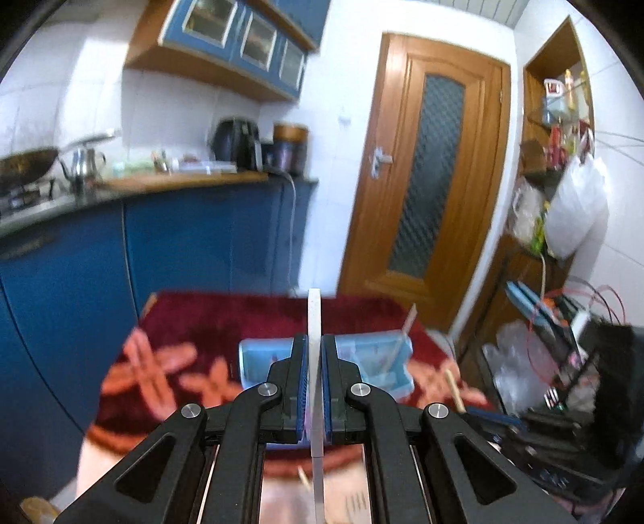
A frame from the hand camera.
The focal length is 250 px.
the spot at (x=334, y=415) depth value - 0.07 m.
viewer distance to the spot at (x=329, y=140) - 1.41 m.
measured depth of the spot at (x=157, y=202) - 0.57 m.
